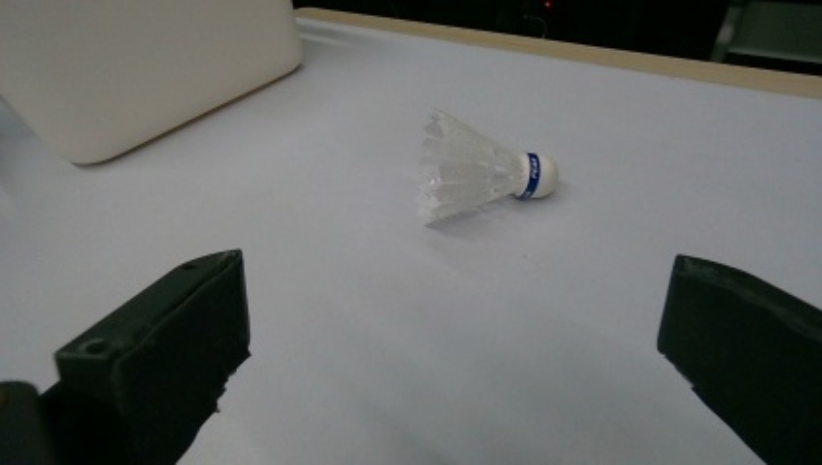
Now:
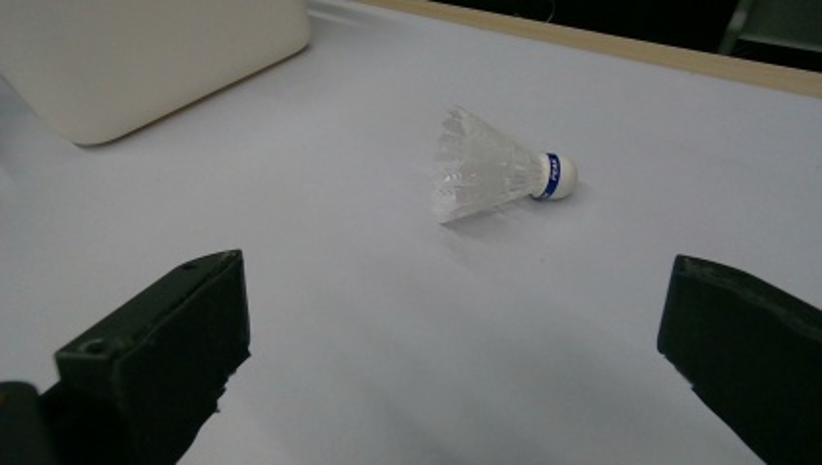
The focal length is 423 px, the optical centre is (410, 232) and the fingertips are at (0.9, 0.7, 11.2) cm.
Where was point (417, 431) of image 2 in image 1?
[410, 432]
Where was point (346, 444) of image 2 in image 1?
[338, 446]
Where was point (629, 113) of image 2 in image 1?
[612, 116]
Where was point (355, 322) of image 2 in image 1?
[346, 324]
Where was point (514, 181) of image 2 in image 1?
[495, 180]
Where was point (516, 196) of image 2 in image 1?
[498, 196]
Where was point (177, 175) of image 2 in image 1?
[171, 189]
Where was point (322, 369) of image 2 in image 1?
[316, 371]
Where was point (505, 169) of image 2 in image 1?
[485, 169]
